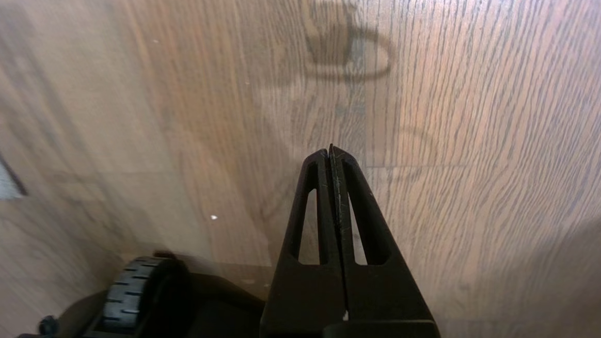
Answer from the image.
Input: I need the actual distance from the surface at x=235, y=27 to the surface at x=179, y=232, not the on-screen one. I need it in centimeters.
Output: 33.1 cm
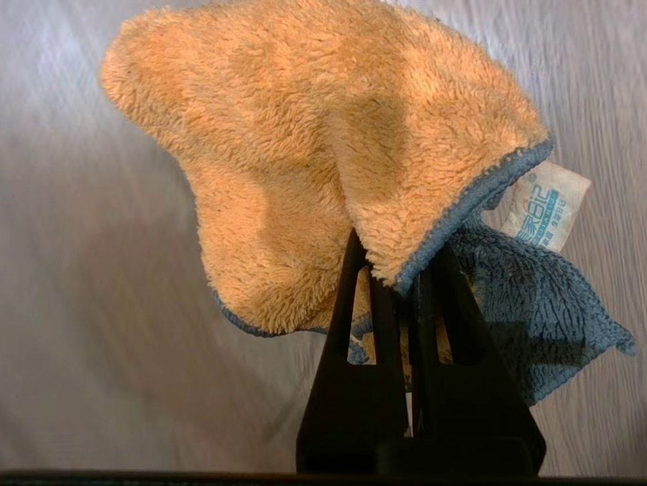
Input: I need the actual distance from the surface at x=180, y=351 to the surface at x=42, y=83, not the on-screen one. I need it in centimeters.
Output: 25.4 cm
